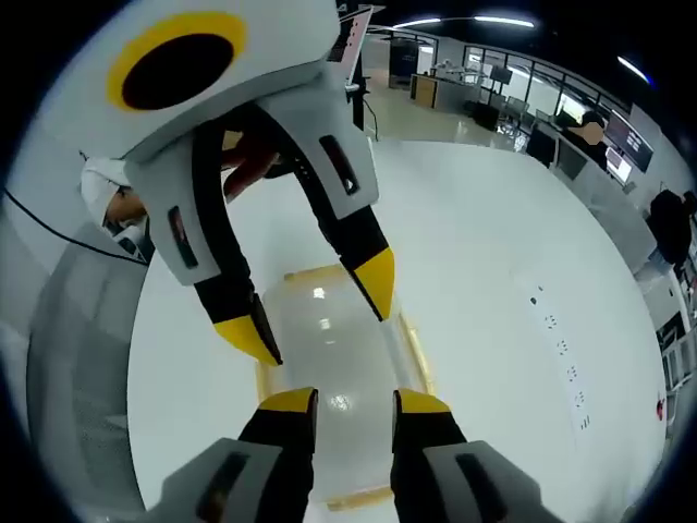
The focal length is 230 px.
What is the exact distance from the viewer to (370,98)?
136.37 inches

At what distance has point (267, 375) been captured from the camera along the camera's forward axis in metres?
0.21

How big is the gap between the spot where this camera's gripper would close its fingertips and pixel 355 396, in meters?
0.09

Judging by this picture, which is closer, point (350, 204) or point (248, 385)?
point (350, 204)

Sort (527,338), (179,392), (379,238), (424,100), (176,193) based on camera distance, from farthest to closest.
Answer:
(424,100)
(527,338)
(179,392)
(379,238)
(176,193)

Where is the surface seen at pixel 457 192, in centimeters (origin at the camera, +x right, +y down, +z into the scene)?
(21.0, -16.7, 38.6)

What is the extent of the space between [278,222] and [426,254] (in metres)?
0.22

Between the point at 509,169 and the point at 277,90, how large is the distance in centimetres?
68.0

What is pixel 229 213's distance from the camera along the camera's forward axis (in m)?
0.36

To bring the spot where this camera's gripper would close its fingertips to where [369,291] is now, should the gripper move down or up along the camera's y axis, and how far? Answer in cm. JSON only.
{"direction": "up", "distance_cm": 4.9}

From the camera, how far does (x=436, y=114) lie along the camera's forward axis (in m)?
3.08

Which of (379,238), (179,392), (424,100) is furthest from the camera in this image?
(424,100)

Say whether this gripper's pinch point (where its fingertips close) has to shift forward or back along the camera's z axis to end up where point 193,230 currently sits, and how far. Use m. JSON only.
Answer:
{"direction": "back", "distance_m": 0.049}

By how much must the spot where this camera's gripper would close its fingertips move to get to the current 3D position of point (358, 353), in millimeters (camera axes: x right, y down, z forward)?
(-2, 20, 96)

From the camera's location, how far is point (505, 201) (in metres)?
0.38

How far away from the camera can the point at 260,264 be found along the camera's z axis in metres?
0.29

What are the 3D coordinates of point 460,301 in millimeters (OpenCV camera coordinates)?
(134, 27, 255)

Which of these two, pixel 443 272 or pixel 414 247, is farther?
pixel 414 247

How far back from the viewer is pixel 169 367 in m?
0.20

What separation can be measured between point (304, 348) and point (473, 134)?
12.544 ft

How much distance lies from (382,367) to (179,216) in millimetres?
209

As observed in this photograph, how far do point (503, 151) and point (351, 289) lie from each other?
0.74 meters

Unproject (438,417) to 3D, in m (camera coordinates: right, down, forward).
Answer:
(0.037, 0.058, 0.078)

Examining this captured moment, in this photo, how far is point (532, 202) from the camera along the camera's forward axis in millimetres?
395

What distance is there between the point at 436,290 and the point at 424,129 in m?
3.16

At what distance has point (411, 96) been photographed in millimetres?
3475

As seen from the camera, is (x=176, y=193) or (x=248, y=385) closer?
(x=176, y=193)
